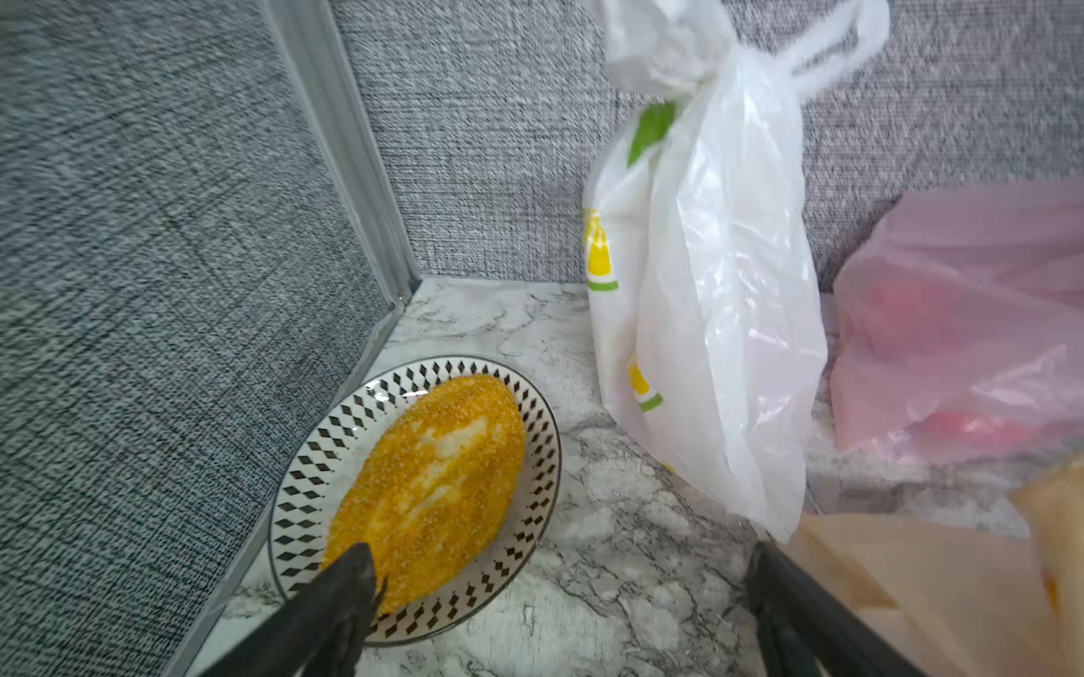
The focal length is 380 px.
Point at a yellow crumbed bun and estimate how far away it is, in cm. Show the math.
Location: (427, 501)
Edge pixels: (376, 443), (491, 540)
Apparent size = sqrt((491 - 376)^2 + (540 - 443)^2) = 150 px
Real size: about 9.6 cm
Depth = focal length * real size / apparent size = 380 * 9.6 / 150 = 24.3 cm
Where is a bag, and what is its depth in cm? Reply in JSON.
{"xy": [702, 278], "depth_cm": 20.4}
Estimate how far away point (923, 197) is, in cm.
36.7
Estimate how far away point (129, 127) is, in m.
0.257
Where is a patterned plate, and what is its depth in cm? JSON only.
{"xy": [322, 473], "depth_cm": 29.7}
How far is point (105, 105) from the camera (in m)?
0.245
